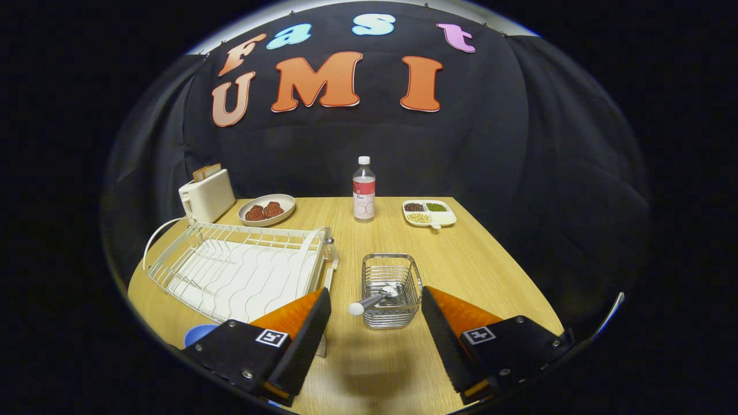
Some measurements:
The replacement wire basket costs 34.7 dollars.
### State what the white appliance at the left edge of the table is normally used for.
Toasting bread

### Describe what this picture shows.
A gripper reaches over a wooden table holding a wire rack, a metal basket, a bottle, dishes of food and a toaster, with colourful letters on a black curtain behind.

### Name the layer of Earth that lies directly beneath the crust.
The mantle

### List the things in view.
Toaster, plate of food, bottle, divided dish, wire rack, metal basket, letters, black curtain, table, gripper

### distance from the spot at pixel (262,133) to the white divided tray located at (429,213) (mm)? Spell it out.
Seven hundred eighteen millimetres

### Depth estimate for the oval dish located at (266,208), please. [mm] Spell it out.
Five hundred thirty-four millimetres

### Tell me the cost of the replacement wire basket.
The replacement wire basket costs 34.7 dollars.

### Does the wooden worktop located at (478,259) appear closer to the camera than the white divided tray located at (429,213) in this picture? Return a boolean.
True

